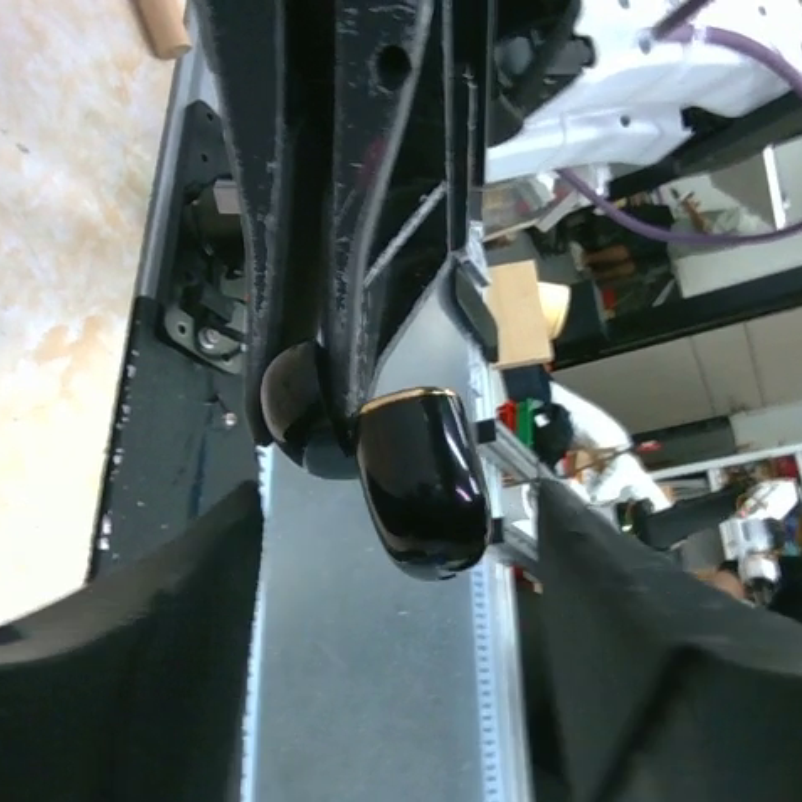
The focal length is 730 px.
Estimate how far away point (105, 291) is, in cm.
40.7
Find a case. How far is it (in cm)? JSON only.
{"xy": [424, 488], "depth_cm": 12.6}
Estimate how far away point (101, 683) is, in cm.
6.3
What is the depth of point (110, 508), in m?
0.37
